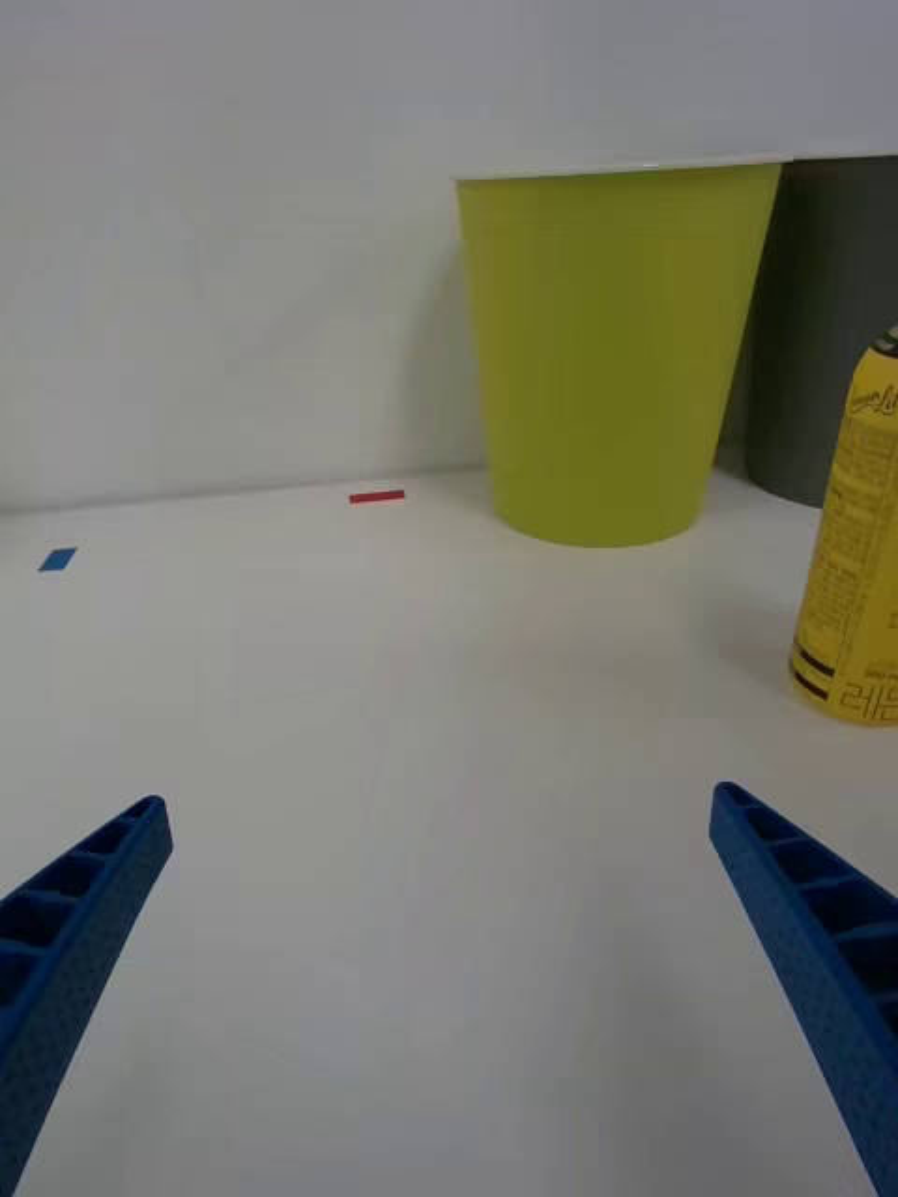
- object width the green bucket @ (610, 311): 166 millimetres
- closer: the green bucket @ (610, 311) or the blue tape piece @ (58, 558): the green bucket
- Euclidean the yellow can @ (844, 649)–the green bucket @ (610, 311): 226 millimetres
